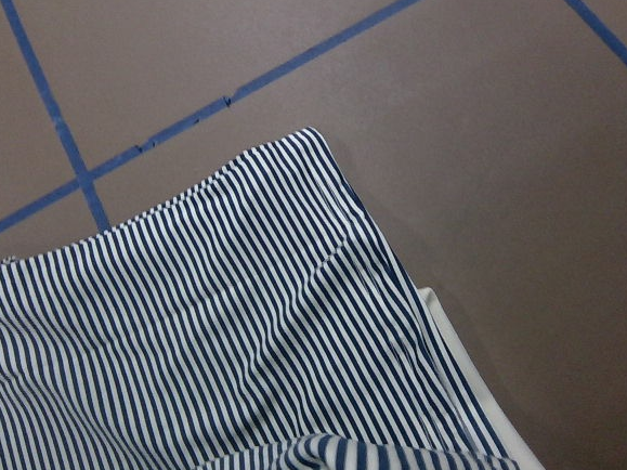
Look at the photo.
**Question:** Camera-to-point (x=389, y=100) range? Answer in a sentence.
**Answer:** In this image, the depth of point (x=389, y=100) is roughly 37.6 centimeters.

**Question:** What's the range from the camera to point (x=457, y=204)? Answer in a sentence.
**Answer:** From where the picture was taken, point (x=457, y=204) is about 34.6 centimeters away.

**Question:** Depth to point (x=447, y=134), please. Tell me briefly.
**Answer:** The distance from the camera to point (x=447, y=134) is 36.3 centimeters.

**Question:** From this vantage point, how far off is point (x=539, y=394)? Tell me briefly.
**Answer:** The depth at point (x=539, y=394) is 30.4 centimeters.

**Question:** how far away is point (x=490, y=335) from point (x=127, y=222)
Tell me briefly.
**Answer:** The distance from point (x=127, y=222) to point (x=490, y=335) is 26.1 centimeters.

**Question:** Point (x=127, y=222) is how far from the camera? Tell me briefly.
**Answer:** Point (x=127, y=222) is at a depth of 36.2 centimeters.

